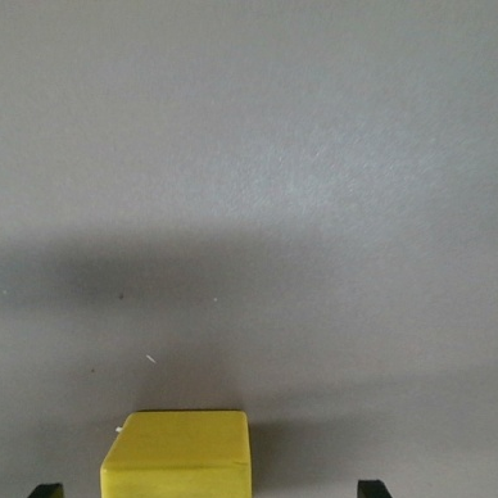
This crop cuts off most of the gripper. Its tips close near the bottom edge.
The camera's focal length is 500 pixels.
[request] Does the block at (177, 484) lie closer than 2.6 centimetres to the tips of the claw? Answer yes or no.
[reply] Yes
